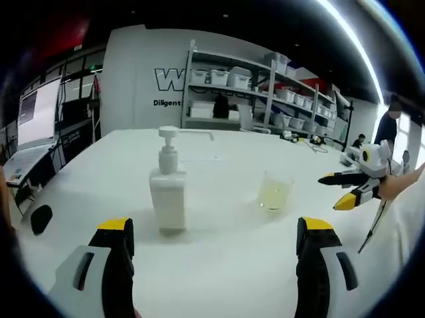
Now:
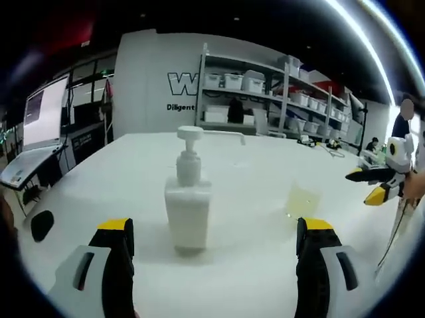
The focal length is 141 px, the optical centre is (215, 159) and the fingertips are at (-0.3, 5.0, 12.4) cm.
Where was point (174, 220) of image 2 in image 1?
[158, 205]
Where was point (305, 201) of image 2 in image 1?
[273, 190]
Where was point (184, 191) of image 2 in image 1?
[165, 178]
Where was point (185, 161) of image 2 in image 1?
[165, 155]
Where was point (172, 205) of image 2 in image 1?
[156, 191]
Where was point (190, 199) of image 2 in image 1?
[169, 184]
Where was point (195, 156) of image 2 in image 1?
[172, 150]
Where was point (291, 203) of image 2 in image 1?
[263, 192]
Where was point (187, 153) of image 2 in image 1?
[166, 148]
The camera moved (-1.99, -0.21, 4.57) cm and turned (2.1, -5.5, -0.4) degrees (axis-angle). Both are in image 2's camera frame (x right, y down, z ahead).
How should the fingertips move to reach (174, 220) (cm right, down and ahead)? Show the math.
In image 1: (158, 205)
Lens distortion: too large to triangulate
Estimated depth ≈ 16.7 cm
Right of the camera ≈ -5.3 cm
Down from the camera ≈ 8.1 cm
Offset = (right, down, depth) − fingertips = (-5.3, 8.1, 16.7) − (-0.3, 5.0, 12.4) = (-5.0, 3.1, 4.3) cm
If I closed now, would that point be between the fingertips? no
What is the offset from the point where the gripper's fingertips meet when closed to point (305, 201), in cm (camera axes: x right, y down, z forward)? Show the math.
In image 1: (273, 190)
Lens distortion: too large to triangulate
Estimated depth ≈ 24.1 cm
Right of the camera ≈ 18.7 cm
Down from the camera ≈ 8.7 cm
Offset = (right, down, depth) − fingertips = (18.7, 8.7, 24.1) − (-0.3, 5.0, 12.4) = (19.0, 3.7, 11.7) cm
If I closed now, would that point be between the fingertips? no
